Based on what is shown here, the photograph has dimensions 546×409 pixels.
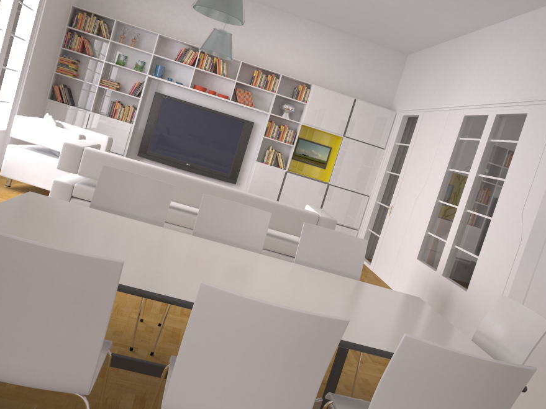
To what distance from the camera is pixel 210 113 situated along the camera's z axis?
354 inches

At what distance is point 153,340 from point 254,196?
206 cm

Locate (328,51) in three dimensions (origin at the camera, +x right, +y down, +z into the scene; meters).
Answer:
(0.93, -2.58, 9.21)

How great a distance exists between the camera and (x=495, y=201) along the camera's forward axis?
5457mm

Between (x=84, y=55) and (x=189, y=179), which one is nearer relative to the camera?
(x=189, y=179)

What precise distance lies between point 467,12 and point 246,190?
169 inches

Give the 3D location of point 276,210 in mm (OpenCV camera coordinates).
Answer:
(36, 59, 5223)

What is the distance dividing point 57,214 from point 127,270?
2.55ft

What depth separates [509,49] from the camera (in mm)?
5939

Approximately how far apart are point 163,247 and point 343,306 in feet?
3.05

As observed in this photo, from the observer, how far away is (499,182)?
18.0 ft

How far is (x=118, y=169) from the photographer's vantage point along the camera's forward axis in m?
3.57

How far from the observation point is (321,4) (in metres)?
7.93

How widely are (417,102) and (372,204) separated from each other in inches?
70.5

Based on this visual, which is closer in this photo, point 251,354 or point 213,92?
point 251,354

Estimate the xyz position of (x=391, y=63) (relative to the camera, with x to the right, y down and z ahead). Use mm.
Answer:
(2033, -2416, 9357)

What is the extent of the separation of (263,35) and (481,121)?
423cm

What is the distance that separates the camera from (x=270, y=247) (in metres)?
5.27

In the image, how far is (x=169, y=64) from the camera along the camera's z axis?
29.1 feet

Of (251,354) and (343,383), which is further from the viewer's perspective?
(343,383)

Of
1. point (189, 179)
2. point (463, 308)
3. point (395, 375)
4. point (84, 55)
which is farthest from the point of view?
point (84, 55)

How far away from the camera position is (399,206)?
7842 millimetres

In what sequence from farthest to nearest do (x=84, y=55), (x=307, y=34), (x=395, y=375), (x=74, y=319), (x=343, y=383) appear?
(x=307, y=34)
(x=84, y=55)
(x=343, y=383)
(x=395, y=375)
(x=74, y=319)
